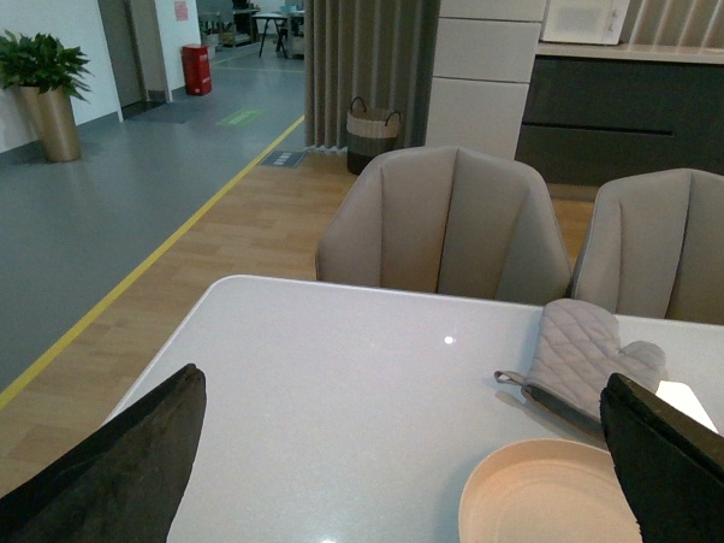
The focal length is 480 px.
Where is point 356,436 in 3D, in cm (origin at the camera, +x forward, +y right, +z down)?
(52.9, -0.6, 18.3)

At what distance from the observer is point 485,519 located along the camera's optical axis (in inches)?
16.99

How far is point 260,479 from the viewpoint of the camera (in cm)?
47.5

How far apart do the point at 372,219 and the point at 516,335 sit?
318 mm

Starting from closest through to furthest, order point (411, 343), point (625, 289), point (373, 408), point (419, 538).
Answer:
point (419, 538), point (373, 408), point (411, 343), point (625, 289)

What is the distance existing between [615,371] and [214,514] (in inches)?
19.20

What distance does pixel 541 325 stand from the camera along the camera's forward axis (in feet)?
2.244

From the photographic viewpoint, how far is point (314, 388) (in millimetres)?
596

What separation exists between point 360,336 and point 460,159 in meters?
0.372

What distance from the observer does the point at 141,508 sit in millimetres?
75

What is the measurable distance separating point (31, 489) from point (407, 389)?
557 millimetres

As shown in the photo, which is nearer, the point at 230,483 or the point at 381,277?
the point at 230,483

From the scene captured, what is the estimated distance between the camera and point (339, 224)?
844mm

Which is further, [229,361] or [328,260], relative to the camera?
[328,260]

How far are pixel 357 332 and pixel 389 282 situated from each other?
20.9 centimetres

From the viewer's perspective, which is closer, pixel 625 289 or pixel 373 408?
pixel 373 408

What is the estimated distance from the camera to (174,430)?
0.084 m

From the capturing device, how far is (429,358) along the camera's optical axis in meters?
0.655

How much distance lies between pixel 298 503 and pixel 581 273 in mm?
608

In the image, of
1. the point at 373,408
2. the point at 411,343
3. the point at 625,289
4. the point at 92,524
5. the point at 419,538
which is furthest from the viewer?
the point at 625,289

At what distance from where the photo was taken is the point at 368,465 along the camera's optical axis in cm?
49.4

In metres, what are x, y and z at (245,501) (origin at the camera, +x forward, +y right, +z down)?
(0.453, -0.112, 0.221)

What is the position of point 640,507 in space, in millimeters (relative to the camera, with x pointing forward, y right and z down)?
(88, 52, 44)
